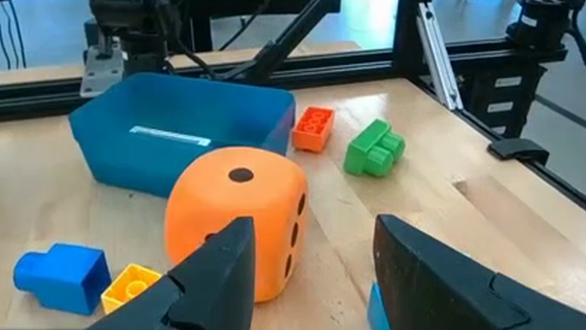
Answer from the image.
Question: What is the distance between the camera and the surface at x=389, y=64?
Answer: Approximately 25.9 in

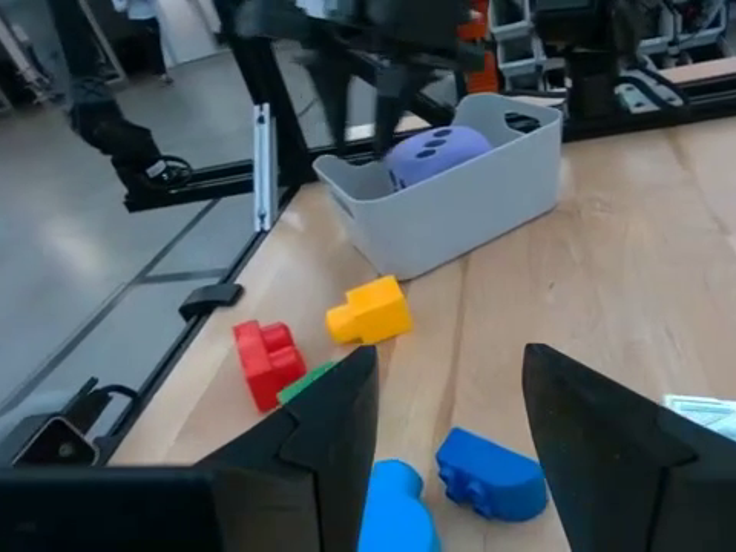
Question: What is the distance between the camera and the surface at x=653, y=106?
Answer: Approximately 19.6 in

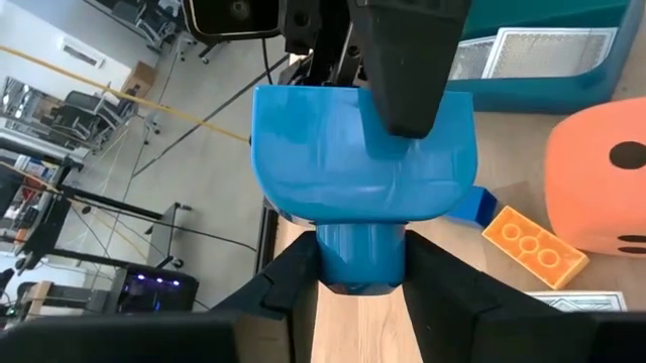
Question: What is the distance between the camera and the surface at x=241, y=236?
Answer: Approximately 87.1 in

